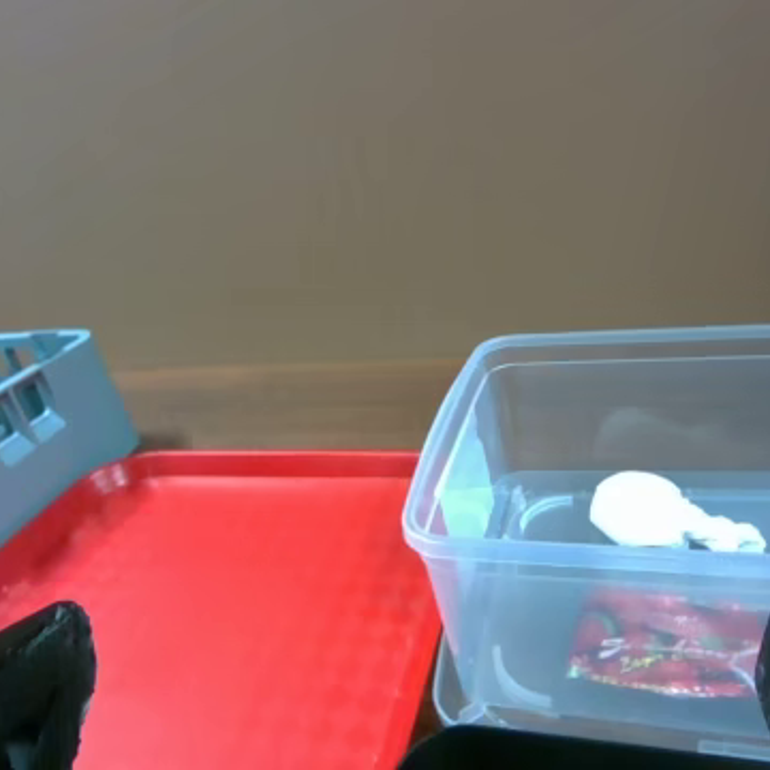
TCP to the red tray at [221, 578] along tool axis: 10 in
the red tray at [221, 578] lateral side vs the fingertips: left
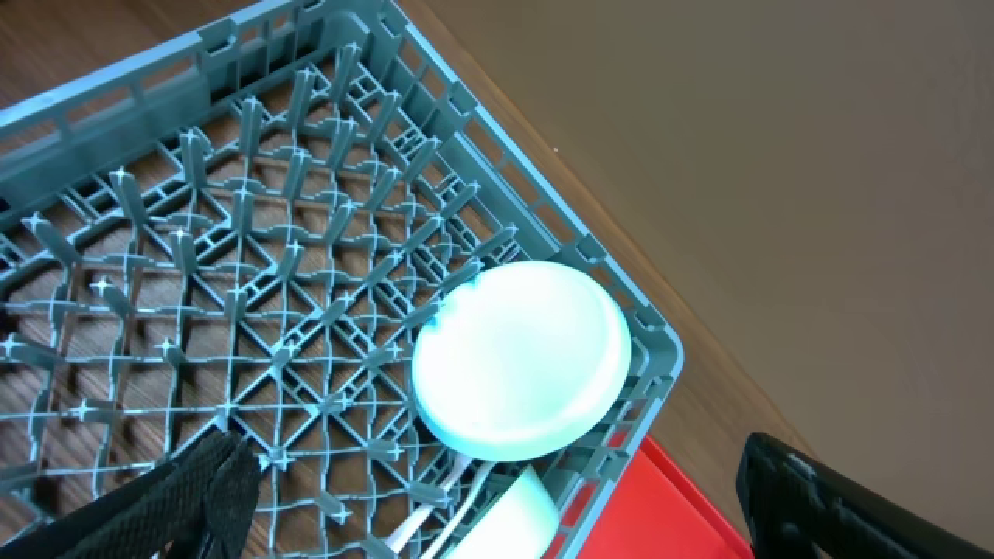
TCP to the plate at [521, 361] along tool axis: 10 in
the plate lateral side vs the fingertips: right
